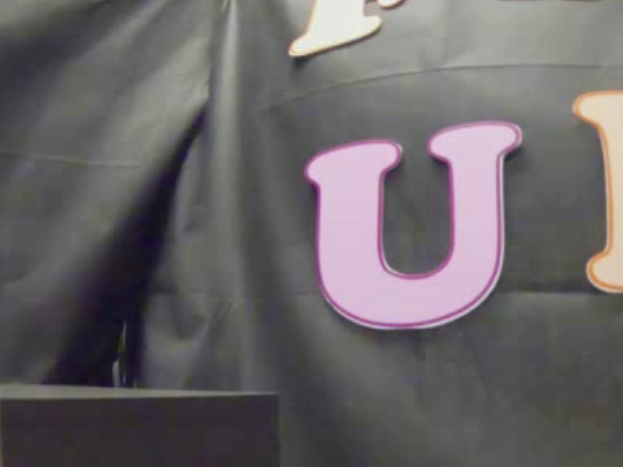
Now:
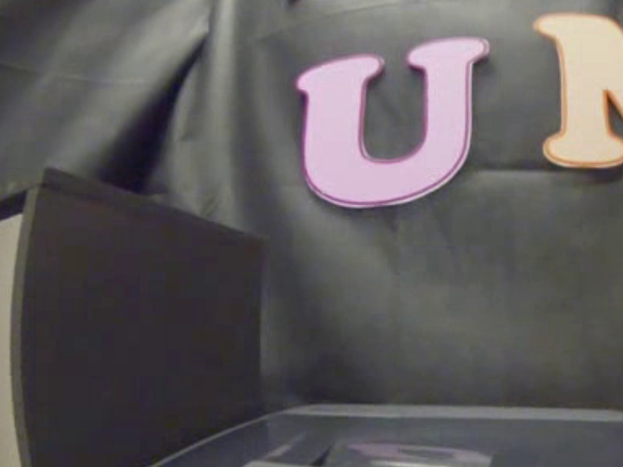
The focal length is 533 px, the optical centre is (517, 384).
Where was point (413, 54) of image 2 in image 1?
[436, 142]
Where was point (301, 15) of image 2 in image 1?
[308, 83]
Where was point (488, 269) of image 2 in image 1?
[526, 402]
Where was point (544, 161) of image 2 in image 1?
[586, 284]
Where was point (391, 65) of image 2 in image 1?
[411, 155]
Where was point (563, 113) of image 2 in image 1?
[609, 223]
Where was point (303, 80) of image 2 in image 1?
[313, 168]
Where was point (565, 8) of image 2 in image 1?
[605, 83]
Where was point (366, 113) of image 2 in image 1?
[385, 214]
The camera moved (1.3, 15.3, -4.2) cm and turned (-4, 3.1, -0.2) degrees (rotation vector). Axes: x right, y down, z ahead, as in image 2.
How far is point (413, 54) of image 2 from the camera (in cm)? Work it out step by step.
Same point in image 1: (436, 142)
Lens distortion: too large to triangulate
Depth ≈ 62.8 cm
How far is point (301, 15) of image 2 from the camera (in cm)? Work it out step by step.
Same point in image 1: (308, 83)
Lens distortion: too large to triangulate
Depth ≈ 65.7 cm
